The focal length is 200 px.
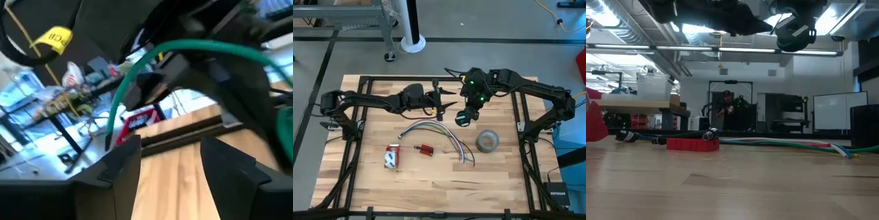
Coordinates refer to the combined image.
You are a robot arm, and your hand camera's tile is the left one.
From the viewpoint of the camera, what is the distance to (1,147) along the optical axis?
4250 millimetres

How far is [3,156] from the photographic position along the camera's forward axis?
4.28m

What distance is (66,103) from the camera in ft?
7.15

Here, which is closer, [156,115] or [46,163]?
[156,115]

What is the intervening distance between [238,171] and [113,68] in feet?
7.66

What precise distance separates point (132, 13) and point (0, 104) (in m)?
5.07

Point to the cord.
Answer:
(197,48)

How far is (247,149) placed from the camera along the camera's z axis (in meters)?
0.44

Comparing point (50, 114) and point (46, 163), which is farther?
point (46, 163)

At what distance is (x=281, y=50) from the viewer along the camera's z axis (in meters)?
2.49

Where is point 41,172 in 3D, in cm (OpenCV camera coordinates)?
(-167.7, 99.4, 316.5)

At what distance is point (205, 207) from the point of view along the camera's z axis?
0.37 metres

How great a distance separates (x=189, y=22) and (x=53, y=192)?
127 mm

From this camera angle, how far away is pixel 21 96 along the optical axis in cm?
412.2

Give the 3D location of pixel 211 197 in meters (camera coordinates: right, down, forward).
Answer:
(0.128, 0.172, 0.382)

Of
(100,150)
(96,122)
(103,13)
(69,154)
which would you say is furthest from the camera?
(96,122)

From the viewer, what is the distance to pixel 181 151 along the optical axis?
0.54 metres

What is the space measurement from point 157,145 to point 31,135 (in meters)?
4.70
